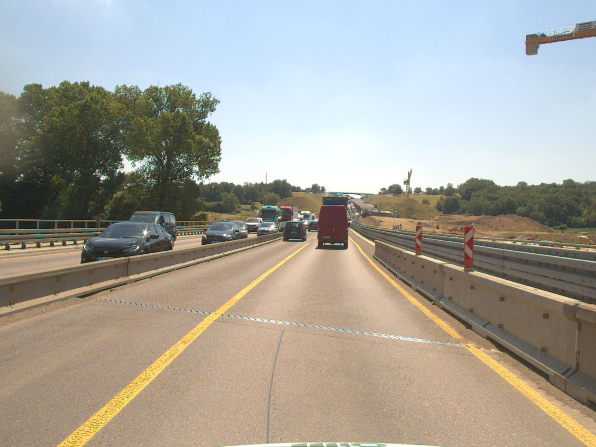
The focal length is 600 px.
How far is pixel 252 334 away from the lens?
8.33 m

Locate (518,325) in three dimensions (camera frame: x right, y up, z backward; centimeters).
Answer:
(270, -119, -732)

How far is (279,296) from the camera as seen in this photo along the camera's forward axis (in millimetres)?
12601

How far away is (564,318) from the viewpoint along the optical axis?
6.01 meters

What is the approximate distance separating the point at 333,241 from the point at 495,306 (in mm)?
28903

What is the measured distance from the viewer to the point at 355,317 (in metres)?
9.93

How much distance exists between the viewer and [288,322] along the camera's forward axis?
30.3 ft

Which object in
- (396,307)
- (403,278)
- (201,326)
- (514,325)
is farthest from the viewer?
(403,278)

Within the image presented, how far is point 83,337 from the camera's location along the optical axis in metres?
7.73

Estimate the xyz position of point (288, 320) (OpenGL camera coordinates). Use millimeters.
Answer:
(-144, -1464, -9497)

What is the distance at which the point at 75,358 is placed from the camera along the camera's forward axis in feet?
21.6

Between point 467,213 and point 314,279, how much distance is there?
7.35 metres

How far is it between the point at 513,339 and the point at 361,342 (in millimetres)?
1862

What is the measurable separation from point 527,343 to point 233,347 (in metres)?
3.47

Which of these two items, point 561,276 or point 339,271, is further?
point 339,271

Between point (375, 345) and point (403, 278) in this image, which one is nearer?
point (375, 345)

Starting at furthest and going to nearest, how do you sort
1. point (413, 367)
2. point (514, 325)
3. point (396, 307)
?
point (396, 307), point (514, 325), point (413, 367)

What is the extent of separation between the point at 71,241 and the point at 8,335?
2843 cm

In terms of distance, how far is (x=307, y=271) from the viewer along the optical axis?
763 inches

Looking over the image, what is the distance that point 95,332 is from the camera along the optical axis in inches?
321

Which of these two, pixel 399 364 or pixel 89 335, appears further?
pixel 89 335

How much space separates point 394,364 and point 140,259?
991 cm

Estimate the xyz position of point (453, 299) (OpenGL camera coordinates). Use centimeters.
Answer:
(280, -130, -1078)
